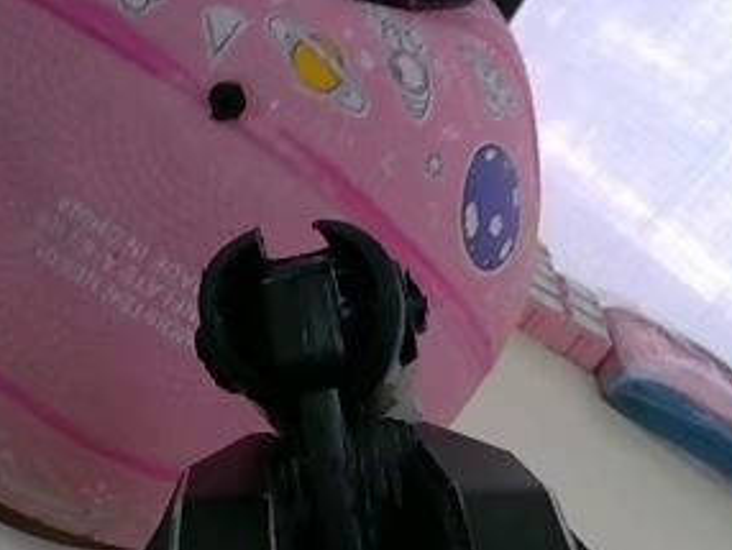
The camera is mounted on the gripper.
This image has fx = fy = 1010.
For the spot at (x=305, y=466) and the spot at (x=93, y=410), which is farther from the camera?
spot at (x=93, y=410)
depth of the spot at (x=78, y=236)
Give it in m. Just the number.
0.166
When you look at this picture and think about how far things are from the camera, which would you say is nearer, the spot at (x=710, y=177) or the spot at (x=316, y=277)?
spot at (x=316, y=277)
How far from the camera would you say the spot at (x=16, y=185) is, in m? Just the number.
0.165
Can you tell if the spot at (x=479, y=448) is more than 0.04 metres away from the camera?
yes
